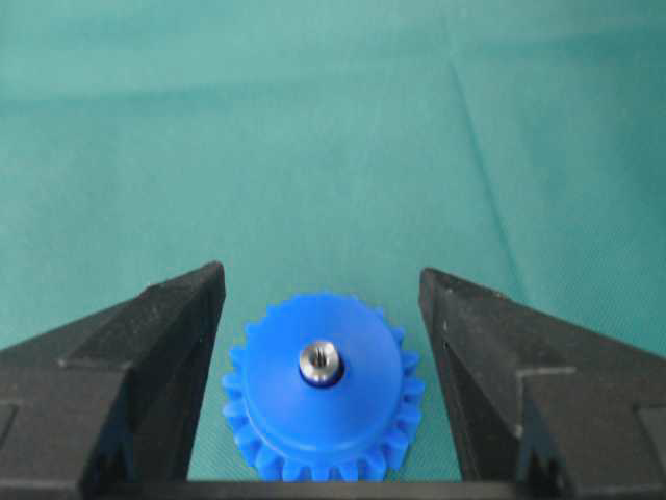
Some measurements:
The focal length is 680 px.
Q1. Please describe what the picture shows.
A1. The picture shows a blue toothed gear with a silvery metal shaft at its centre, resting on a green cloth between two dark gripper fingers.

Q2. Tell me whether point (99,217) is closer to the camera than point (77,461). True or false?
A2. false

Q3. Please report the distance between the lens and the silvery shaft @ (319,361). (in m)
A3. 0.20

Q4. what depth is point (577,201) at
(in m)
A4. 0.28

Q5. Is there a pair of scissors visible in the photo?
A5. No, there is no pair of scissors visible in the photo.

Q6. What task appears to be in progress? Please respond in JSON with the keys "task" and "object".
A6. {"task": "grasping or placing a gear", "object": "blue gear with a metal shaft at its centre"}

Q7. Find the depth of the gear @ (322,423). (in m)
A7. 0.19

